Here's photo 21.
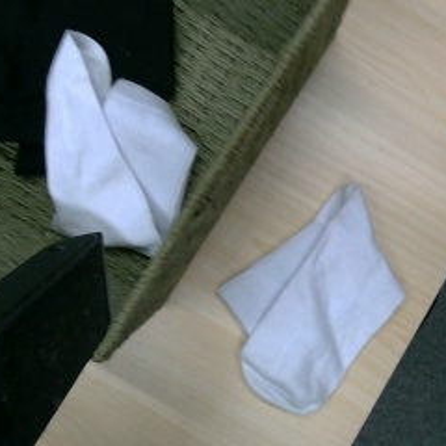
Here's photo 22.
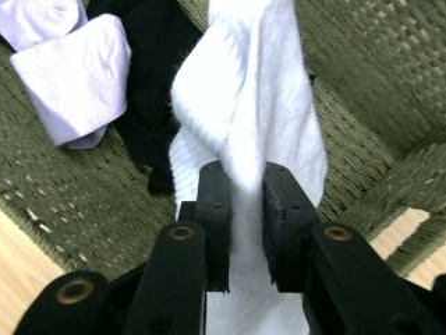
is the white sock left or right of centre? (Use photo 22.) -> left
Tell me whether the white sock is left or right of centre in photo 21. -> right
